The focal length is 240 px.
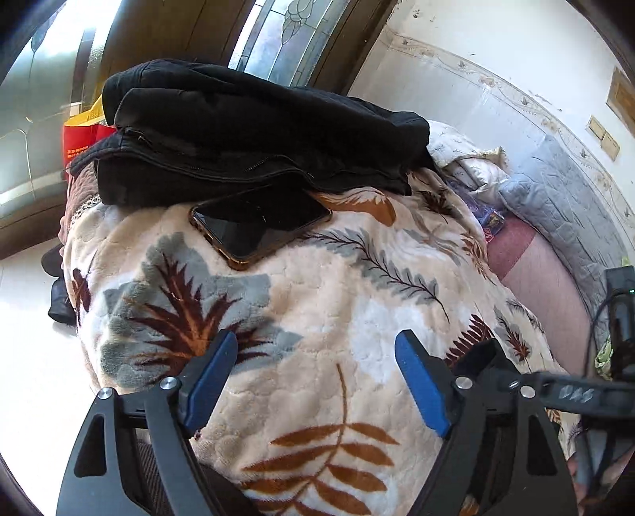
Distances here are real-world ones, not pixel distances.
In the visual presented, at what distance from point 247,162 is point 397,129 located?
23.7 cm

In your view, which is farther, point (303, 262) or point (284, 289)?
point (303, 262)

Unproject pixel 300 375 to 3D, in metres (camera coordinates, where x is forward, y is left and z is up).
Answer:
(0.144, 0.010, -0.070)

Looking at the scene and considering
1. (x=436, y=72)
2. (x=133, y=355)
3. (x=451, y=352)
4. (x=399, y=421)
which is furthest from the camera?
(x=436, y=72)

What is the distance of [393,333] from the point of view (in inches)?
8.11

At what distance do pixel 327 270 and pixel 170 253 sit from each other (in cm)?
13.6

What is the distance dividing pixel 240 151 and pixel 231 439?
0.28m

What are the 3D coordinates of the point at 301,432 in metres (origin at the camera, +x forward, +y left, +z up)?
(0.120, 0.009, -0.098)

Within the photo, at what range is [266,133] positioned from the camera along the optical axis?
0.831 ft

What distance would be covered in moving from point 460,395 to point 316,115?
1.022ft

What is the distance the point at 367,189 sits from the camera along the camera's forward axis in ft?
1.15

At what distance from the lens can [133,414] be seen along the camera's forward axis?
5.1cm

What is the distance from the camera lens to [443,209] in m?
0.53

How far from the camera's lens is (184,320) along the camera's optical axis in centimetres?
14.1

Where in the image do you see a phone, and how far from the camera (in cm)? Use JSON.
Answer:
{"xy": [258, 222], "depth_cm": 22.4}

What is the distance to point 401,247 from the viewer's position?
0.33m

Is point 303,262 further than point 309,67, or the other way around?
point 309,67

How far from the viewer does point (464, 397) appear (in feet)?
0.20
